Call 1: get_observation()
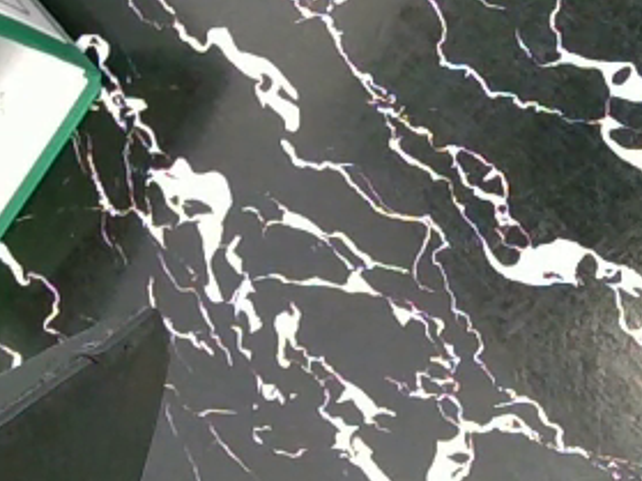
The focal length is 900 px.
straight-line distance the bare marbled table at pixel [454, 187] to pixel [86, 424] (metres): 0.198
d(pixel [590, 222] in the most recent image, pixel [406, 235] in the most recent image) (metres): 0.065
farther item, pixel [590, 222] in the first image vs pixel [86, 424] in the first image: pixel [590, 222] in the first image
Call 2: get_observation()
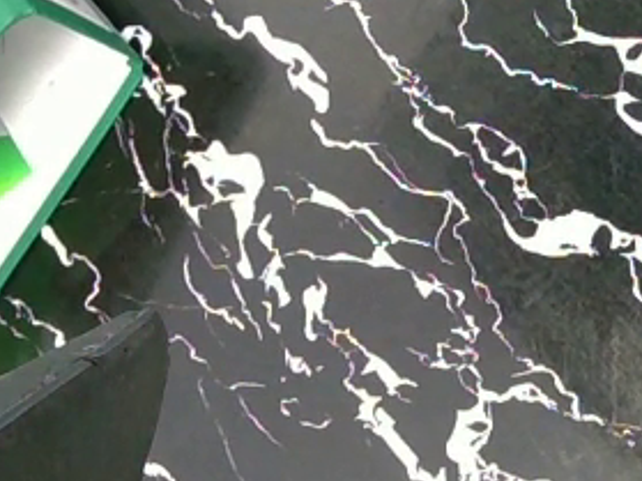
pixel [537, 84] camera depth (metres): 0.297
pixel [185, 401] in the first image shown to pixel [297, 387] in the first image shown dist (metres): 0.053
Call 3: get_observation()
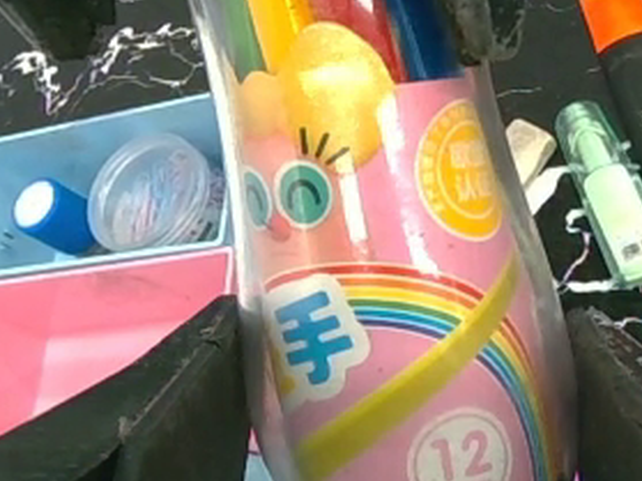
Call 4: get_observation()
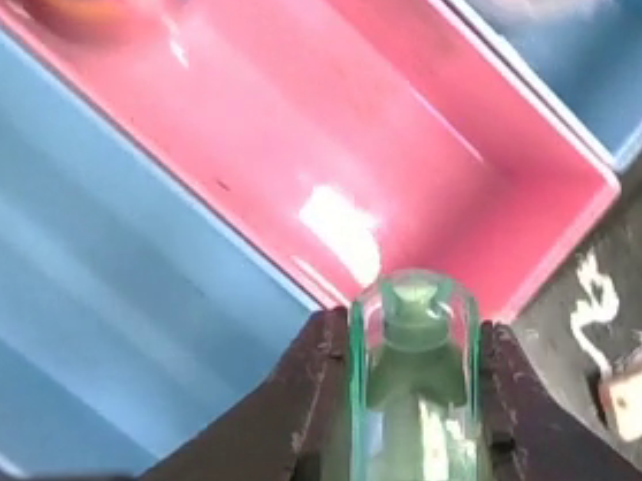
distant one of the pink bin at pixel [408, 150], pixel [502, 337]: pink bin at pixel [408, 150]
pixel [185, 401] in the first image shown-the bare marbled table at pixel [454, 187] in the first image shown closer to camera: bare marbled table at pixel [454, 187] in the first image shown
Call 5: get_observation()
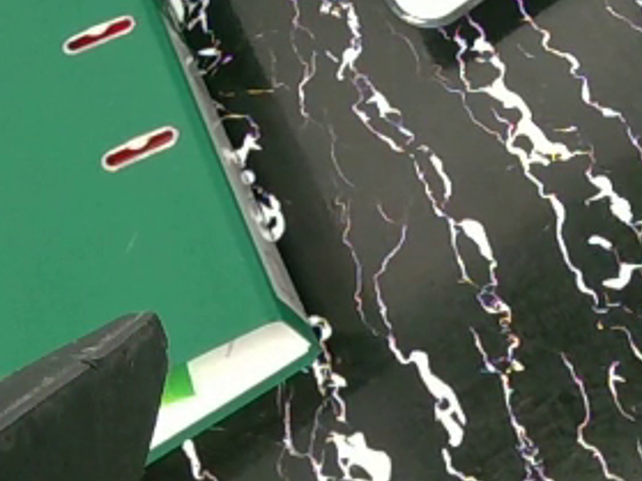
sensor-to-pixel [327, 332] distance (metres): 0.491
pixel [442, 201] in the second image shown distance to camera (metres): 0.318
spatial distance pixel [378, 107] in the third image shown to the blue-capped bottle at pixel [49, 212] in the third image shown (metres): 0.332
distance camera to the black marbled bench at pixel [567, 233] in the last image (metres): 0.441
